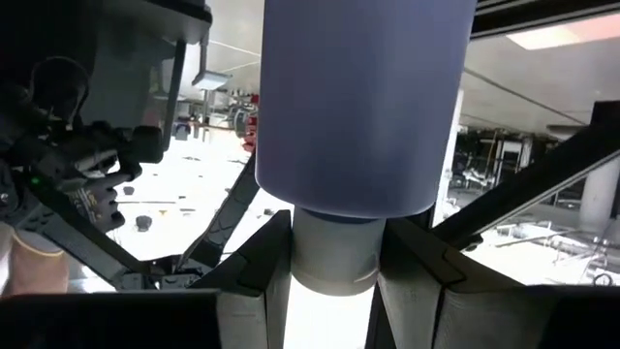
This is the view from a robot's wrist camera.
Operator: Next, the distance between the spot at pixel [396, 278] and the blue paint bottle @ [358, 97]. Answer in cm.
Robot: 5.2 cm
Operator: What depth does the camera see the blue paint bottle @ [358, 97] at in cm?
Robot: 7.3 cm
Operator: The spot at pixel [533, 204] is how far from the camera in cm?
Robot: 20.4 cm
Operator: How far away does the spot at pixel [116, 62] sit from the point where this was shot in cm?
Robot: 130.8 cm
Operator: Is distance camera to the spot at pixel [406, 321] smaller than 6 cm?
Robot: no
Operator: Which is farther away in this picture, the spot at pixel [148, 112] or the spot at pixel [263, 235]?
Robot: the spot at pixel [148, 112]
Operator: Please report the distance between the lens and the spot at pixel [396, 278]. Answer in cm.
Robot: 8.9 cm
